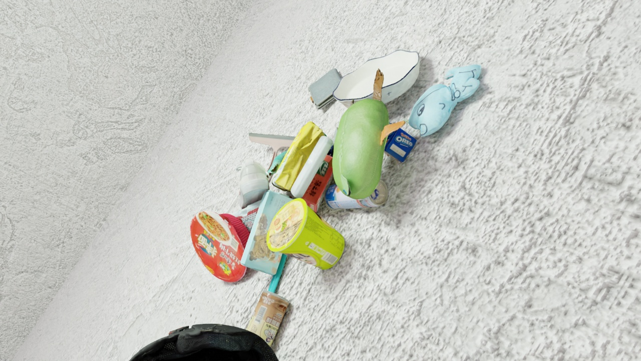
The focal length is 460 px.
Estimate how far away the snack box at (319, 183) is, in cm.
98.8
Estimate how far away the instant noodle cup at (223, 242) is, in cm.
114.0
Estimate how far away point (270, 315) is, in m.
0.877
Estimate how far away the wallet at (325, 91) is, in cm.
129.9
